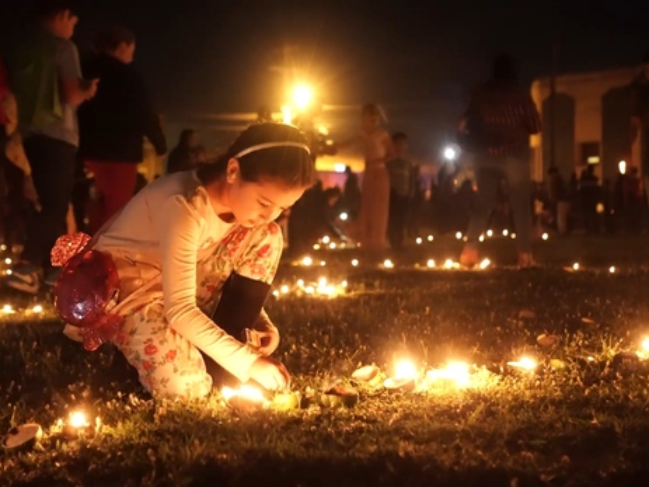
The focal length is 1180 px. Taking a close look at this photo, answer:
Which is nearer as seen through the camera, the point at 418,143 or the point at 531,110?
the point at 531,110

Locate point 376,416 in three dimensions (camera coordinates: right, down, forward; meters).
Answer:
(0.17, 0.58, 3.97)

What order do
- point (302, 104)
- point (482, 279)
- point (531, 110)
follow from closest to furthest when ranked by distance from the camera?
point (482, 279) < point (531, 110) < point (302, 104)

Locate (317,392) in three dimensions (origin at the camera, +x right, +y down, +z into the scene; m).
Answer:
(-0.03, 0.55, 4.35)

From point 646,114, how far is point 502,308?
18.1 feet

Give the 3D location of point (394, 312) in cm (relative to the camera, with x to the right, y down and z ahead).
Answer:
(40, 39, 680)

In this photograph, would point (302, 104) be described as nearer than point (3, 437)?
No

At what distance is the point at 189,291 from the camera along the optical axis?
4.34m

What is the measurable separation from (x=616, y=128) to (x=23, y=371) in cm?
4591

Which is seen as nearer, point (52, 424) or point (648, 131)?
point (52, 424)

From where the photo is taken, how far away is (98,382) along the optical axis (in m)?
4.77

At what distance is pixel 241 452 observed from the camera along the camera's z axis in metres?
3.47

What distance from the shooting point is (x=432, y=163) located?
4667cm

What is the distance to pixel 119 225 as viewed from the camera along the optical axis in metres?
4.72

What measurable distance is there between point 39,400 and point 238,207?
105 centimetres

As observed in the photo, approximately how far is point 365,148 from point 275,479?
10.4m

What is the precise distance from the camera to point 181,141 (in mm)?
12219

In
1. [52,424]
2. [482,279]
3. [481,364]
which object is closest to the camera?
[52,424]

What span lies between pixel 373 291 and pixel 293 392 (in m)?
4.00

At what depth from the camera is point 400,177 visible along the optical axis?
52.8 ft

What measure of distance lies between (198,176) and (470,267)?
6367 mm

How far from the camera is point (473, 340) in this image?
5.61 m

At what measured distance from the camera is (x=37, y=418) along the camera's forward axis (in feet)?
13.4
